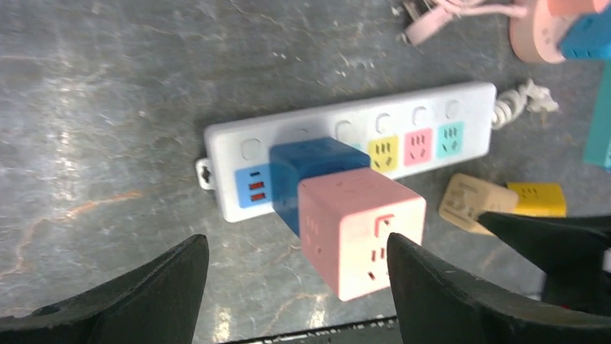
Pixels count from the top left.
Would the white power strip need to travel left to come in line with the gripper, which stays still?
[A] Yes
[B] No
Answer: A
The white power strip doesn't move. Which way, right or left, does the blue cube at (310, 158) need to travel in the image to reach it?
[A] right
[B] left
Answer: A
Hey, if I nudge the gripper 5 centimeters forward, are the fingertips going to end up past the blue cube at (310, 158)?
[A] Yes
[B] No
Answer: B
